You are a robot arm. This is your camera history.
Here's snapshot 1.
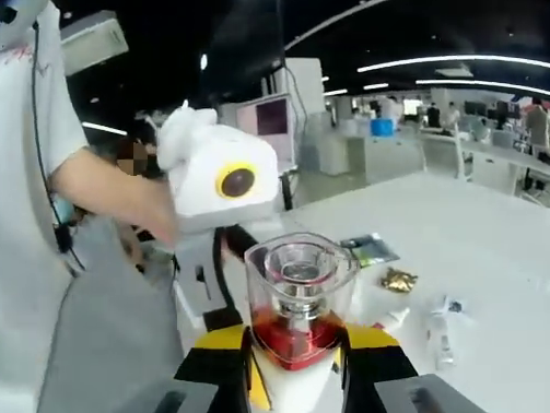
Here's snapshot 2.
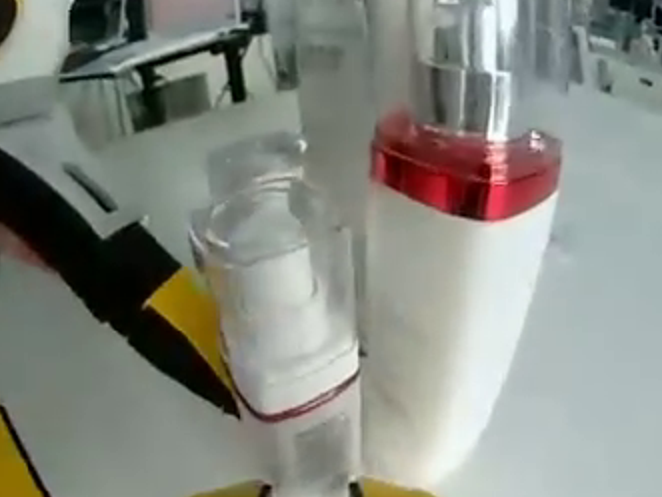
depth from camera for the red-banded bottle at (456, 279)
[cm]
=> 8.4cm
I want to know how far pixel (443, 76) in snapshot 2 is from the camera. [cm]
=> 7.6cm
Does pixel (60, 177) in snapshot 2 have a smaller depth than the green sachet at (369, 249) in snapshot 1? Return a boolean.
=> True
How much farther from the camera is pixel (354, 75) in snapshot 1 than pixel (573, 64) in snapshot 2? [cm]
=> 337.9cm
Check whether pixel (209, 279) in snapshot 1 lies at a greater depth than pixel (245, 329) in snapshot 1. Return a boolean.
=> True
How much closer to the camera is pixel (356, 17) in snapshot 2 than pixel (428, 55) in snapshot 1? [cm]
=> 303.3cm
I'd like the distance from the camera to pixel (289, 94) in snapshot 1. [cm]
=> 66.1cm
